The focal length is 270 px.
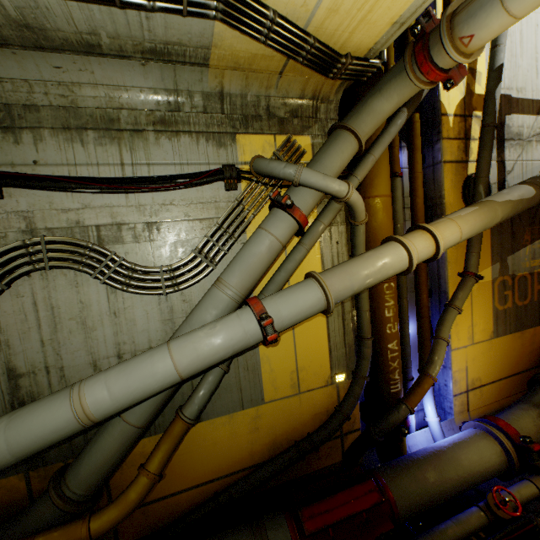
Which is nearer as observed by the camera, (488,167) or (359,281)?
(359,281)

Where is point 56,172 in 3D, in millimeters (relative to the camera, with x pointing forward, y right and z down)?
(3580, -2825, -1292)

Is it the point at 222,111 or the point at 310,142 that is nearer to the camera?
the point at 222,111

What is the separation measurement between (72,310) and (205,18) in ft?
12.9

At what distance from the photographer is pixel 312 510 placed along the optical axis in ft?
12.7

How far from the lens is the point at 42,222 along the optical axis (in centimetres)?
356

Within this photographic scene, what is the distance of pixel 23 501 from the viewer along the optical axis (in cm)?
367

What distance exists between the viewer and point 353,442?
5082 mm

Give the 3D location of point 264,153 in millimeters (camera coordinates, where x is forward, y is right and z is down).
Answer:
(4422, -90, -1900)

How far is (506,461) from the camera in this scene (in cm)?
475

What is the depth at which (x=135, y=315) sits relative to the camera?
3.96 m

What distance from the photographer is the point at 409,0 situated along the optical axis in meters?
2.95

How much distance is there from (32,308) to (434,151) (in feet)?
24.9

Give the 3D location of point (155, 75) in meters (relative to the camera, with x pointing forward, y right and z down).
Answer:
(3.67, -1.55, -2.64)

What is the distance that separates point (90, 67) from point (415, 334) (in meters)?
7.44

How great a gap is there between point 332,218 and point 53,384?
15.5ft

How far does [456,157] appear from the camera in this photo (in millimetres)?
5676

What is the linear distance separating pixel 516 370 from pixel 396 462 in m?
4.49

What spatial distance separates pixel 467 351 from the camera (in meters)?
6.09

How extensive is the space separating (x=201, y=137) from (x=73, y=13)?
69.5 inches

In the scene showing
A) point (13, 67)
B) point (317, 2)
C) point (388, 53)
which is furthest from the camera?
point (388, 53)

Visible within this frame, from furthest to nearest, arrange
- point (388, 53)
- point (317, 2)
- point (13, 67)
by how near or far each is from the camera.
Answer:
point (388, 53) → point (13, 67) → point (317, 2)

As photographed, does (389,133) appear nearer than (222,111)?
No
